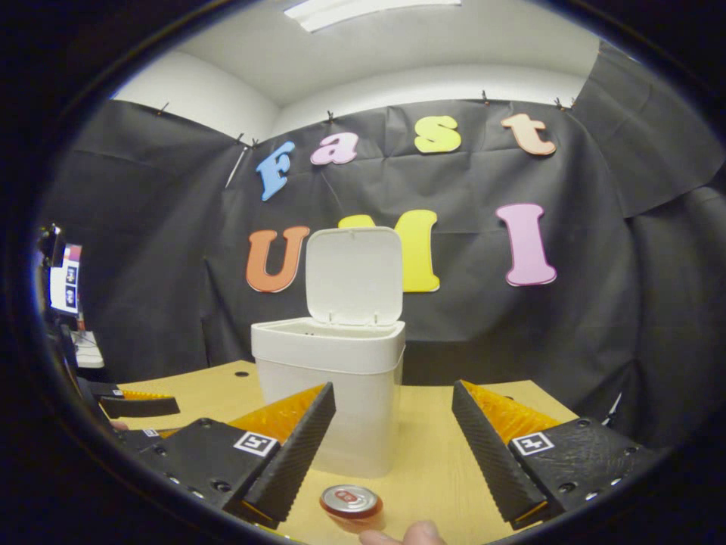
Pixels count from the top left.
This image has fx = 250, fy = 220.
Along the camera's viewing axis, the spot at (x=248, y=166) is 1.148 m out.
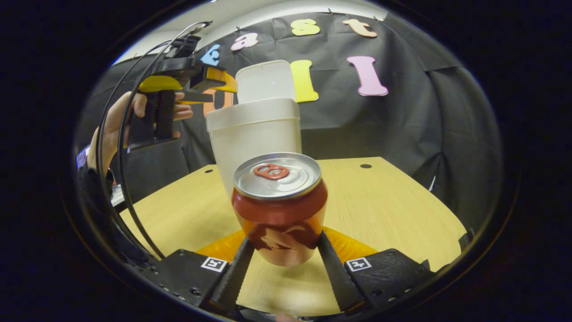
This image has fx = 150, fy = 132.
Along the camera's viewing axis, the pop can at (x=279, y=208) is 0.074 m out.
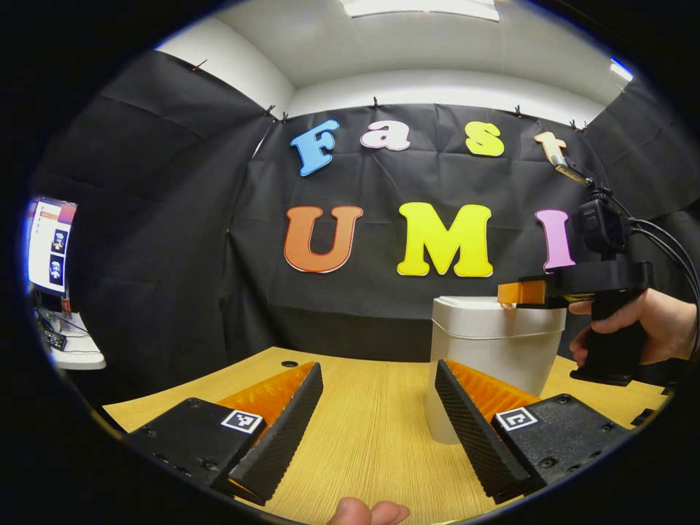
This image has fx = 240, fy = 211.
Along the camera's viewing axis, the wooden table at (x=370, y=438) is 0.293 m out.
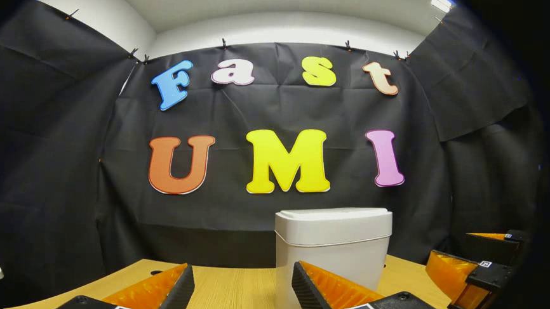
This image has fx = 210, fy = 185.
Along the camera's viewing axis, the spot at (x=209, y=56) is 1.006 m out.
